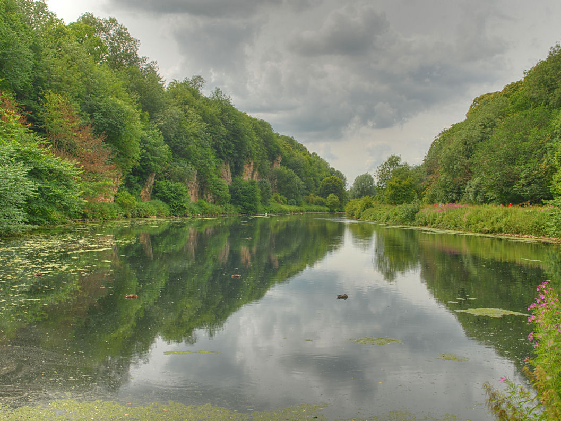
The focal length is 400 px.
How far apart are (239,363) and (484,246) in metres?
15.2

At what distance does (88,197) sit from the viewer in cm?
2503

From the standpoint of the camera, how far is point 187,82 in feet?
226

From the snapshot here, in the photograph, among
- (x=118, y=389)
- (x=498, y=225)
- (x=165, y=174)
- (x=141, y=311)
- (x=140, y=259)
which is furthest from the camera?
(x=165, y=174)

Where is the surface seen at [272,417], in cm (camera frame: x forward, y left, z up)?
(318, 7, -163)

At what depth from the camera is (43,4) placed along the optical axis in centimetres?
3743

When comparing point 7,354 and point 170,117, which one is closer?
point 7,354

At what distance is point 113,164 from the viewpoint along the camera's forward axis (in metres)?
28.2

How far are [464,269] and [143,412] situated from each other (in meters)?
9.59

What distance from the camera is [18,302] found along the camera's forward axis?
6230 mm

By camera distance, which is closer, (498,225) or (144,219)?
(498,225)

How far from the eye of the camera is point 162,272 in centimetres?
948

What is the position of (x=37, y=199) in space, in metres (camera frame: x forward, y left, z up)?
(16.02, 9.63, 0.44)

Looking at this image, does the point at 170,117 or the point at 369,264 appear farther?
the point at 170,117

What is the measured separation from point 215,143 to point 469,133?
134 ft

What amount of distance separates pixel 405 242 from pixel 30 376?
55.2 ft

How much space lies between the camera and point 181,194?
4520cm

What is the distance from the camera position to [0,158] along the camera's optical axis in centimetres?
1283

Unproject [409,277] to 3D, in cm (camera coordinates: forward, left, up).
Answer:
(970, -312, -163)

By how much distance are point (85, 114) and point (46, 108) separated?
312 centimetres

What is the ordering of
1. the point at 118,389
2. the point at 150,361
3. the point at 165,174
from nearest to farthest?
the point at 118,389 → the point at 150,361 → the point at 165,174

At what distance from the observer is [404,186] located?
150ft

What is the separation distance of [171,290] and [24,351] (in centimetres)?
326
